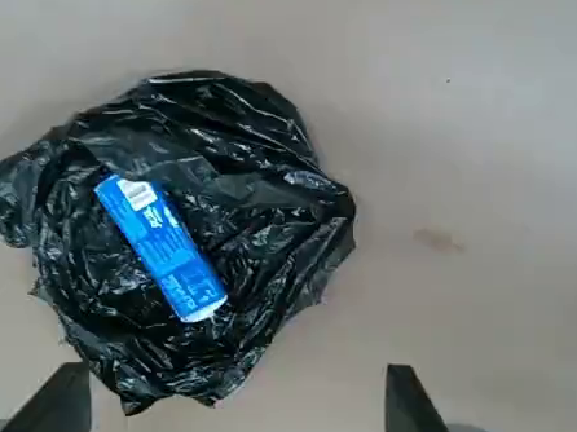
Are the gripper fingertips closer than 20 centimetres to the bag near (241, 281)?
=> no
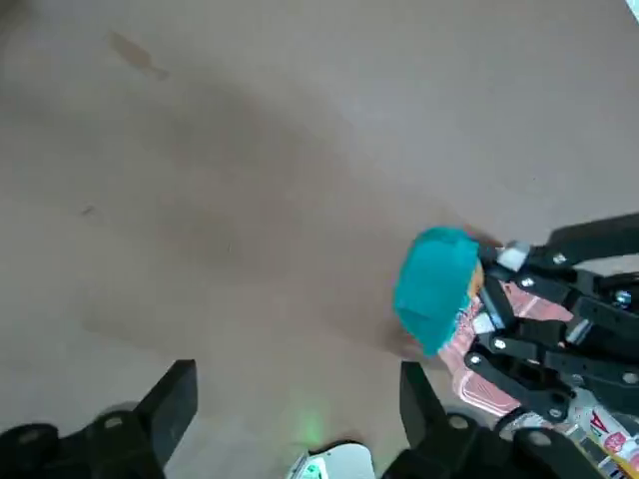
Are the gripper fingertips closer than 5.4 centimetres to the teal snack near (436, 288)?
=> no
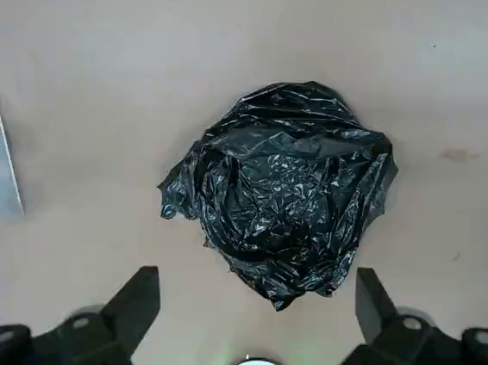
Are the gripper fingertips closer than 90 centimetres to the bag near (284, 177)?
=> yes
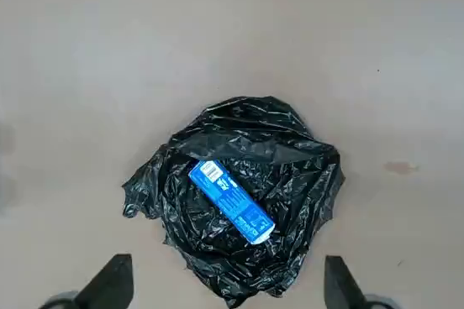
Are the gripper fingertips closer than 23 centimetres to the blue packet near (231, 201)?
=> no
